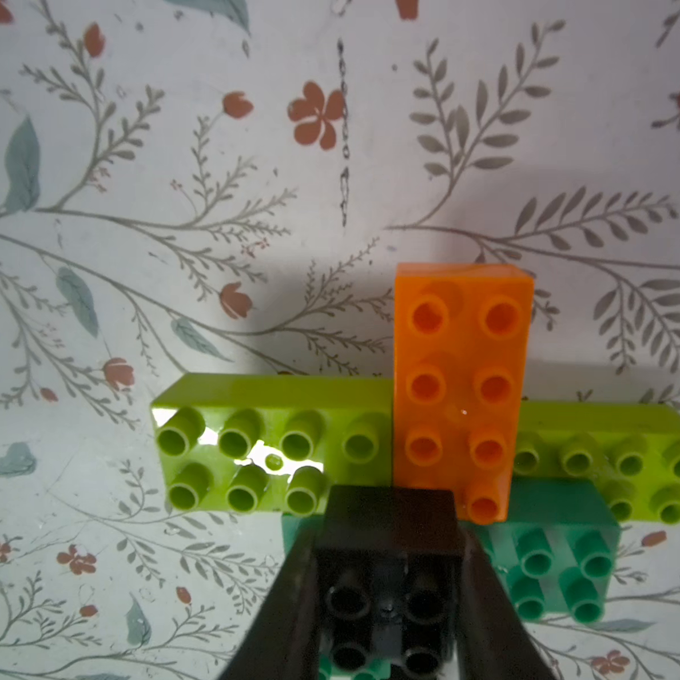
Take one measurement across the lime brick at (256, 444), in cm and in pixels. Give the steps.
Real size: about 6.2 cm
Edges: (156, 442), (390, 447)
Apparent size = sqrt((390 - 156)^2 + (447 - 442)^2) = 234 px
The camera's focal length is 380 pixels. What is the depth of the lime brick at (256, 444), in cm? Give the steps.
Distance from the camera = focal length * real size / apparent size = 380 * 6.2 / 234 = 10.1 cm
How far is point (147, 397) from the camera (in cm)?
14.4
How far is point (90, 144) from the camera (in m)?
0.117
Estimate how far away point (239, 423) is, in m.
0.101
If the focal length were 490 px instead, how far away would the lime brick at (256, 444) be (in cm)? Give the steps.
Distance from the camera = focal length * real size / apparent size = 490 * 6.2 / 234 = 13.0 cm
